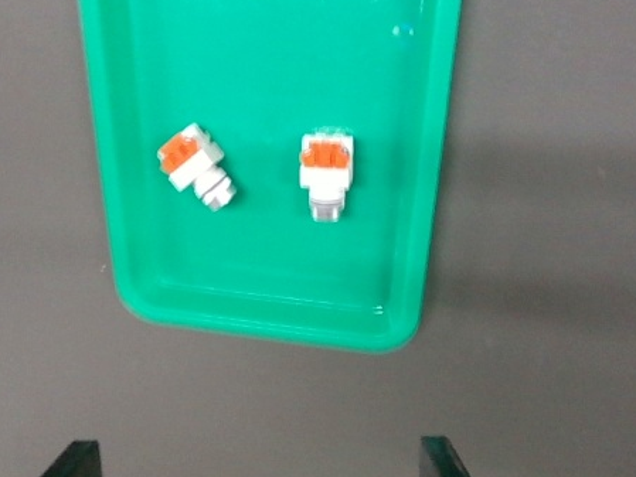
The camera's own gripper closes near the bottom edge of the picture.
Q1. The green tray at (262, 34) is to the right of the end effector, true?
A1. No.

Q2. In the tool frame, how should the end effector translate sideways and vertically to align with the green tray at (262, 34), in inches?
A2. Left: 1 in and up: 8 in.

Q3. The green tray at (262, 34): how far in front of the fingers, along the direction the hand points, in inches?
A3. 10 in.

